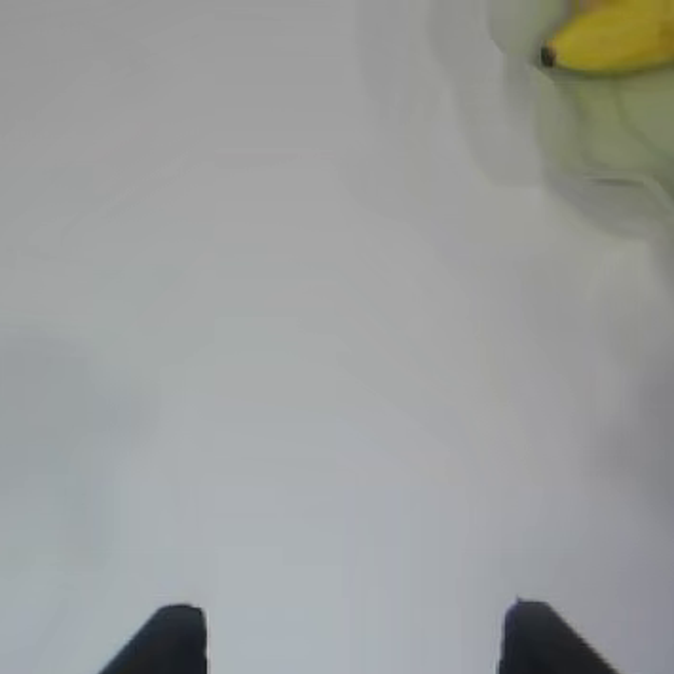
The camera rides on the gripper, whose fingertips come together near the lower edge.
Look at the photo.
The banana — how far ahead of the fingertips along the approach axis?
Options: 1.00 m | 0.63 m | 0.39 m | 0.24 m

0.39 m

pointing at the banana: required horizontal and vertical move
Options: 0.13 m to the left, 0.08 m down | 0.13 m to the right, 0.08 m down | 0.13 m to the right, 0.08 m up | 0.13 m to the left, 0.08 m up

0.13 m to the right, 0.08 m up

